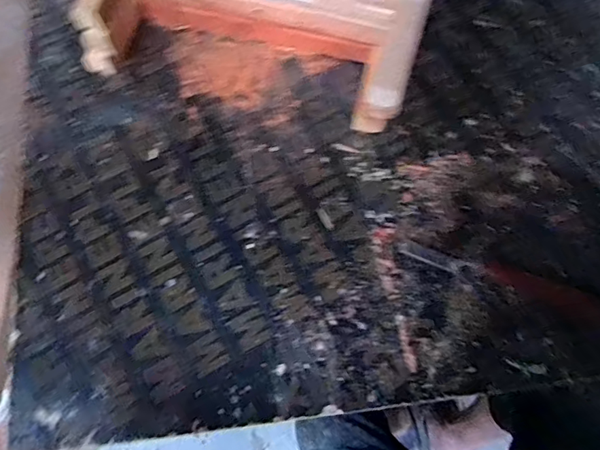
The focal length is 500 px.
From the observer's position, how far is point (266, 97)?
0.56 m

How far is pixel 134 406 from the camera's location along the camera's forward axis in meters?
0.45

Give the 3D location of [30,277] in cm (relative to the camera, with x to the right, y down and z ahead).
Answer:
(-26.9, 5.2, 49.2)

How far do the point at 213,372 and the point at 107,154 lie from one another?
0.26 meters

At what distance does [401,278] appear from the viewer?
0.49 m

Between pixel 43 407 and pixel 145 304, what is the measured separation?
5.04 inches

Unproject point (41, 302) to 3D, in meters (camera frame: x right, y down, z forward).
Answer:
(-0.253, 0.076, 0.484)

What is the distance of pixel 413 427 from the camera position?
1061mm

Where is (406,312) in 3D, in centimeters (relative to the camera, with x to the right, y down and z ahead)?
(10.2, 8.4, 48.4)

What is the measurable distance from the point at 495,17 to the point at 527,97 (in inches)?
4.32

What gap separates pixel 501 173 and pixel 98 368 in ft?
1.47

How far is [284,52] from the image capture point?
572 mm

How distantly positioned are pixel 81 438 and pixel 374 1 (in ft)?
1.61

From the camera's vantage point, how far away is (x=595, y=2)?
1.956 feet

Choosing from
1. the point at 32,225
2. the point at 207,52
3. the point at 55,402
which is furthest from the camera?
the point at 207,52

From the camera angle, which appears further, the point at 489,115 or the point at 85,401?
the point at 489,115

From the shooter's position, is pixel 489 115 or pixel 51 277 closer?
pixel 51 277

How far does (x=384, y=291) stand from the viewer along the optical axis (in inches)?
19.29

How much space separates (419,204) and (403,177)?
3.4 cm

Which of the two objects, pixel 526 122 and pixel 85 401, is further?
pixel 526 122

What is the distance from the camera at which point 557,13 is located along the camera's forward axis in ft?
1.94

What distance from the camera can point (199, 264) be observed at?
0.50 metres

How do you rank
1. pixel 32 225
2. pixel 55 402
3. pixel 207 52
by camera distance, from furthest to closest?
pixel 207 52
pixel 32 225
pixel 55 402
